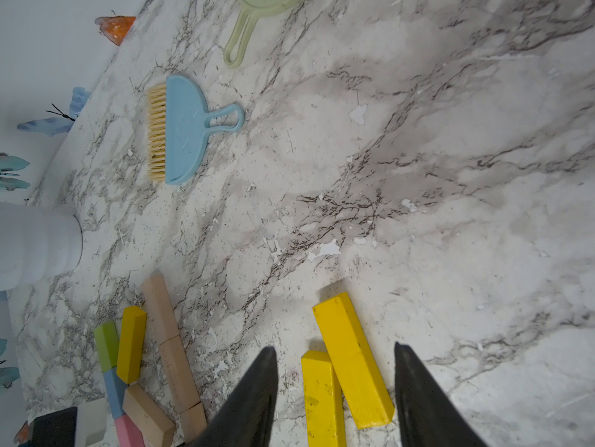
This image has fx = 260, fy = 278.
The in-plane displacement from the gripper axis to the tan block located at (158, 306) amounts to 20.8 cm to the left and 14.0 cm down.
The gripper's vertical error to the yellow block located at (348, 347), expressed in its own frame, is 8.6 cm down.
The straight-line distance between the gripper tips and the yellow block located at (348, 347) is 11.4 cm.
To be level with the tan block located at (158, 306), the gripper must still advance 16.6 cm.
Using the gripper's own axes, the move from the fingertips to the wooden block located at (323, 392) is 0.6 cm to the left, 12.4 cm down and 6.4 cm forward.
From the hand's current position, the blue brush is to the left.
